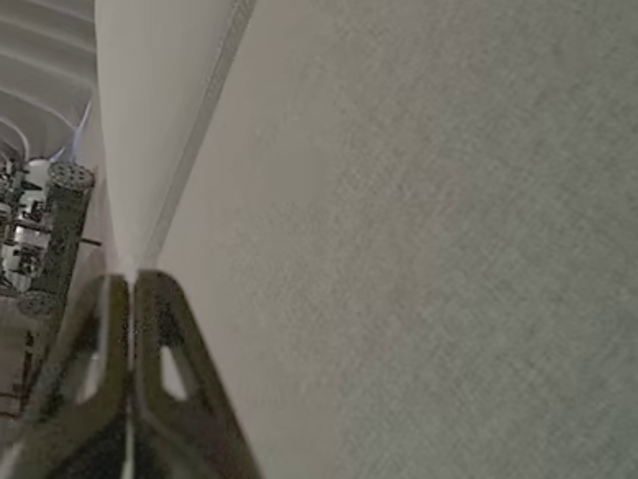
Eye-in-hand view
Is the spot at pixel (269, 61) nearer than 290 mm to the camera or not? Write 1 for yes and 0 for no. 0
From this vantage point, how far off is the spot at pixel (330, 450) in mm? 290 mm
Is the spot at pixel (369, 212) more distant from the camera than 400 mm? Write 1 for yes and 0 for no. 0
